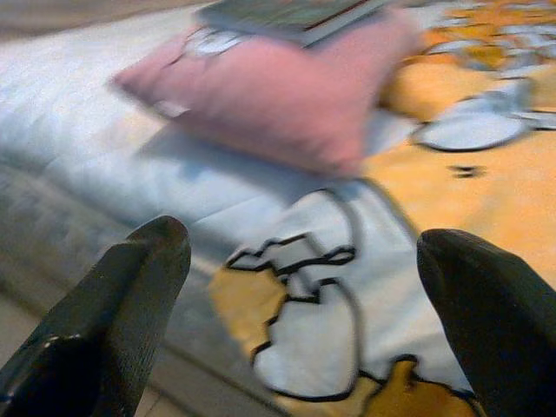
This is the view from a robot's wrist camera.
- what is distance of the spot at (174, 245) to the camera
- about 0.092 m
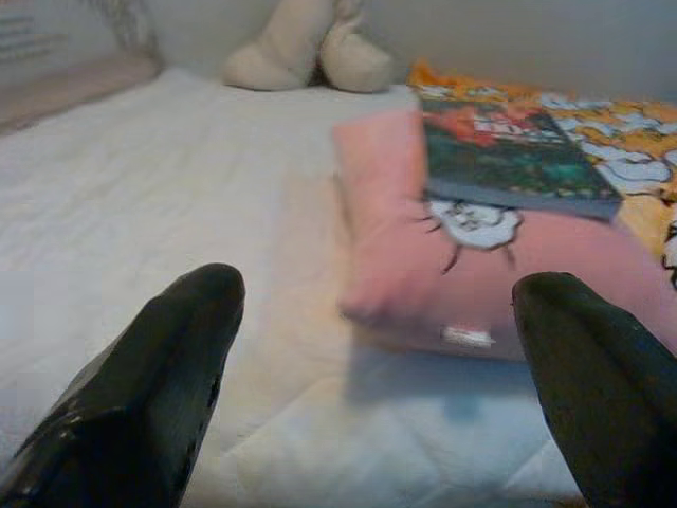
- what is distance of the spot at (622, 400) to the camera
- about 0.063 m
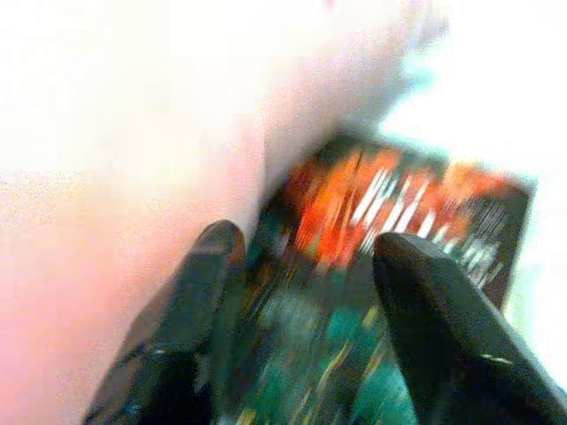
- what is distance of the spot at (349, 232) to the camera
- about 0.206 m
